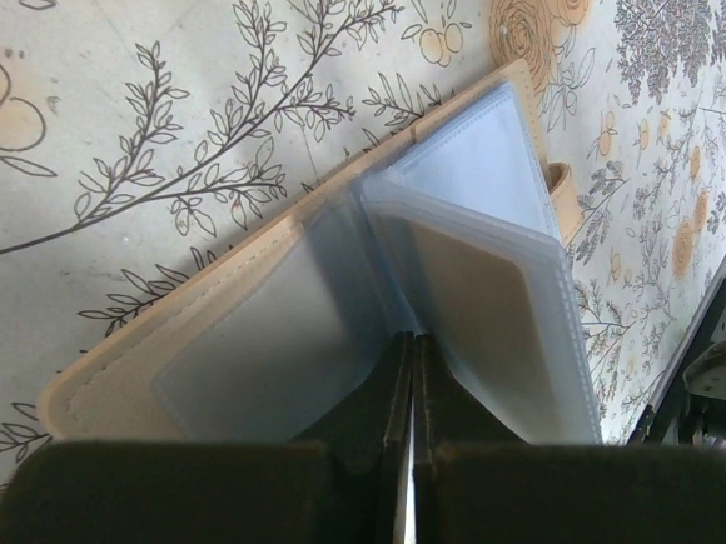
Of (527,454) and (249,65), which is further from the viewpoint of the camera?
(249,65)

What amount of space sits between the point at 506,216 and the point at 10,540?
0.146 metres

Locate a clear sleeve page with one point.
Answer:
(491,295)

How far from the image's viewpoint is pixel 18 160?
89 mm

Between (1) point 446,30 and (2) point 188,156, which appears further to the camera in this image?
(1) point 446,30

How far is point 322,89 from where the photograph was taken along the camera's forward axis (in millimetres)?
125

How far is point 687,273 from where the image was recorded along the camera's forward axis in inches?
13.16

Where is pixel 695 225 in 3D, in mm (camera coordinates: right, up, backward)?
(220, 31, -334)

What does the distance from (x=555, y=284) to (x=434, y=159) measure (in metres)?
0.065

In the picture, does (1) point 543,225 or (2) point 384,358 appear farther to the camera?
(1) point 543,225

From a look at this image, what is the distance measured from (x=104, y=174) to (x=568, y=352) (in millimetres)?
87

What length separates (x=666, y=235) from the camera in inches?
11.69

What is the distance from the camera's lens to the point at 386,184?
129 mm

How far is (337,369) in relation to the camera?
13.2 cm

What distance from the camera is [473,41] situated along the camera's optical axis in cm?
15.8

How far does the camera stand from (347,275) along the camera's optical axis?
0.435 feet

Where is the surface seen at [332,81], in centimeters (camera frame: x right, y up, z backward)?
(-0.7, 4.4, -12.7)

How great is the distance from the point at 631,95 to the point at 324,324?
200mm
